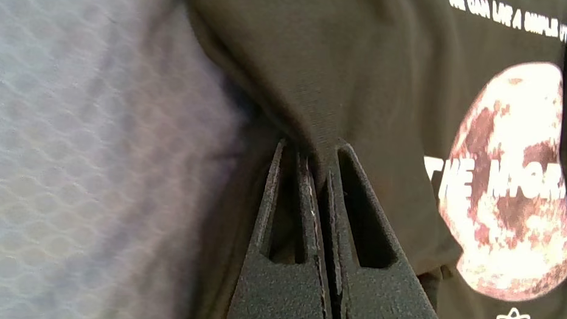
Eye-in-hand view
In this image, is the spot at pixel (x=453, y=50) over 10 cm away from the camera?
Yes.
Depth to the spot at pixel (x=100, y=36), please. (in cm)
12.2
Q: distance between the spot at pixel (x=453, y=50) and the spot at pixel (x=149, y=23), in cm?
13.9
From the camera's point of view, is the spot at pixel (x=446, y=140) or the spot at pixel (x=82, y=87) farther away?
spot at pixel (x=446, y=140)
